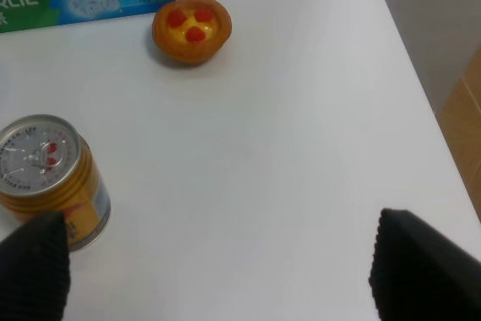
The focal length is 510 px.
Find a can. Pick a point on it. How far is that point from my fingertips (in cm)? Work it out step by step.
Where the fingertips would meet: pixel (223, 247), depth ~ 12.0 cm
Can: pixel (45, 177), depth ~ 31.9 cm
Forward = object depth - fingertip depth = 31.9 - 12.0 = 19.9 cm
Right of the fingertips ~ -10.6 cm
Down from the fingertips ~ 0.6 cm
Straight-line distance = sqrt(forward**2 + right**2 + down**2) = sqrt(19.9**2 + (-10.6)**2 + 0.6**2) = 22.6 cm
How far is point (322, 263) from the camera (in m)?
0.368
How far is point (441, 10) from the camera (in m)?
0.915
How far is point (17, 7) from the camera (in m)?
0.481
